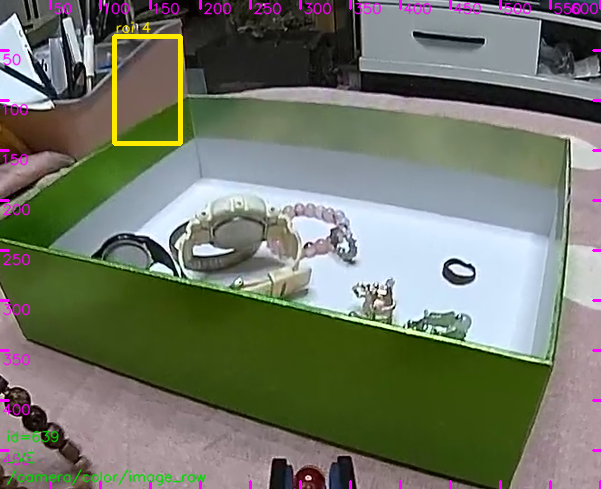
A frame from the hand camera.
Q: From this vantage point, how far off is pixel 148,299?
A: 22.1 centimetres.
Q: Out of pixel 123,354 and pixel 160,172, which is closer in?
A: Pixel 123,354.
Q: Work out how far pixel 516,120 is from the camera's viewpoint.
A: 51.0 centimetres.
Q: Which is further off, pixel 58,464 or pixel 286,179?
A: Pixel 286,179.
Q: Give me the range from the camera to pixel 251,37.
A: 192.9 centimetres.
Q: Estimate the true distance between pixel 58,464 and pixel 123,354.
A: 6.2 centimetres.
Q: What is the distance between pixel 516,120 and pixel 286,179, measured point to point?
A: 25.2 centimetres.
